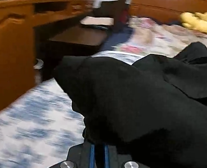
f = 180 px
Camera-wise, the large black garment @ (162,111) or the spot at pixel (143,2), which is closer? Answer in JSON.
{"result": "large black garment @ (162,111)"}
Camera-wise, the yellow plush toy @ (199,22) or the spot at pixel (180,156), which is closer? Answer in JSON.
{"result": "spot at pixel (180,156)"}
Camera-wise, the spot at pixel (178,9) or the spot at pixel (17,24), which is closer? Answer in JSON.
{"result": "spot at pixel (17,24)"}
Judging from the image, how far is the wooden headboard @ (185,2) from the yellow plush toy @ (199,22) in metres? Round it. Answer in JSON.
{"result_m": 0.3}
distance the spot at pixel (17,24) and the spot at pixel (87,5)
(in metres) Round it. Answer in JSON.
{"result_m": 1.0}
Tell me the distance from the viewpoint to the wooden headboard @ (185,2). (in metres) Round it. Answer in JSON.
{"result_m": 1.6}
how about the spot at pixel (194,7), is it farther than 0.6 m from the camera
Answer in JSON.
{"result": true}
